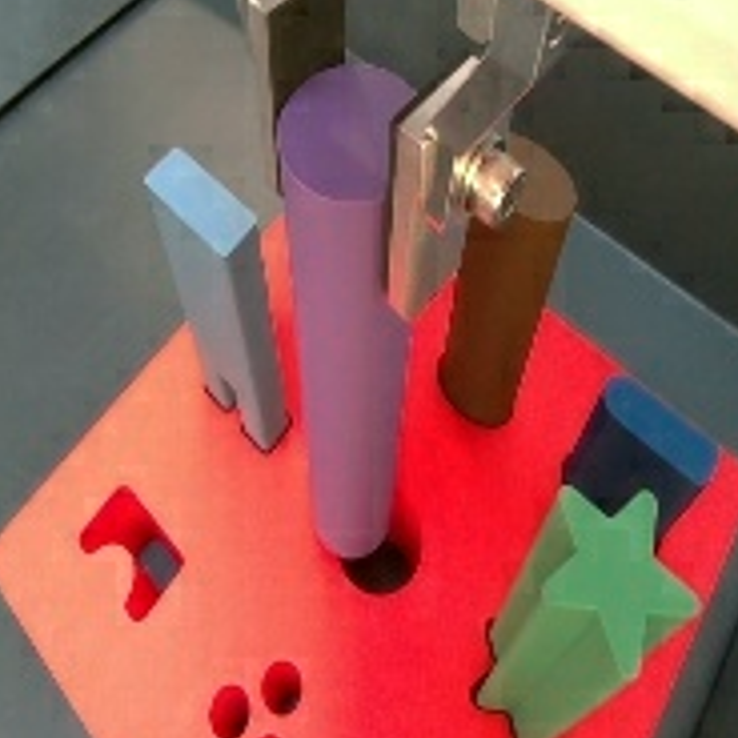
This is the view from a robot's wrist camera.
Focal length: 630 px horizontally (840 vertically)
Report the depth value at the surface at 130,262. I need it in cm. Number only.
37.3
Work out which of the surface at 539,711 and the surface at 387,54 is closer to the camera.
surface at 539,711
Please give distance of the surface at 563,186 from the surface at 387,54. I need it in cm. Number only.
26.3
